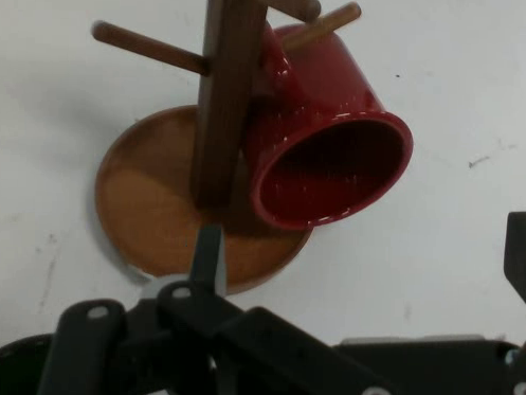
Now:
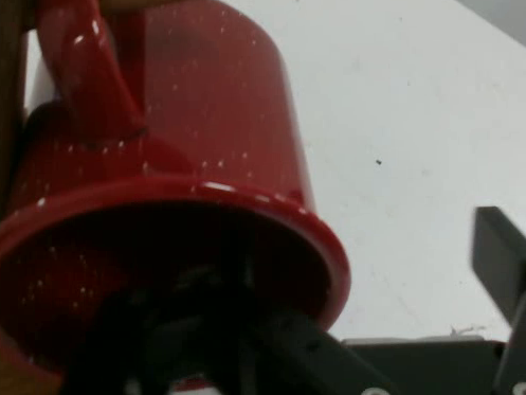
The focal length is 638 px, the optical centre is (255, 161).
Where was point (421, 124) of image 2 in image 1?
[418, 42]
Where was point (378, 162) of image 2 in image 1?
[397, 76]
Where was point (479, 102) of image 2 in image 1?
[453, 14]
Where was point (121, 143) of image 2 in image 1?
[302, 107]
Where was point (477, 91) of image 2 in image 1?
[449, 7]
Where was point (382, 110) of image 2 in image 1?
[390, 41]
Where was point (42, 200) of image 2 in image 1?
[284, 138]
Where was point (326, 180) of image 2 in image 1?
hidden
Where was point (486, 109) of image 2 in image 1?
[458, 18]
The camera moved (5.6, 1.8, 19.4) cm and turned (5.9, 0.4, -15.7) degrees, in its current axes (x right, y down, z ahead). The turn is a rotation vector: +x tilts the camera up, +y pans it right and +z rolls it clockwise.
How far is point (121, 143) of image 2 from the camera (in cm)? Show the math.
Match in image 1: (302, 107)
Lens distortion: small
Without the rotation = (302, 107) rotated by (-5.9, -0.4, 15.7) degrees = (301, 186)
Shift in x = 301 - 121 = 180 px
Pixels from centre = 301 - 255 = 46 px
Depth = (focal length × move right - pixels from centre × move ahead) / shift = (638 × 5.6 - 46 × 19.4) / 180 = (3572.8 - 892.4) / 180 = 2680.4 / 180 = 14.9 cm
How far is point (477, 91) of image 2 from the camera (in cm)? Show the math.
Match in image 1: (449, 7)
Lens distortion: small
Without the rotation = (449, 7) rotated by (-5.9, -0.4, 15.7) degrees = (466, 131)
Shift in y = 131 - 91 = 40 px
Pixels from centre = 131 - 161 = -30 px
Depth = (focal length × move down - pixels from centre × move ahead) / shift = (638 × 1.8 - (-30) × 19.4) / 40 = (1148.4 - (-582)) / 40 = 1730.4 / 40 = 43.3 cm
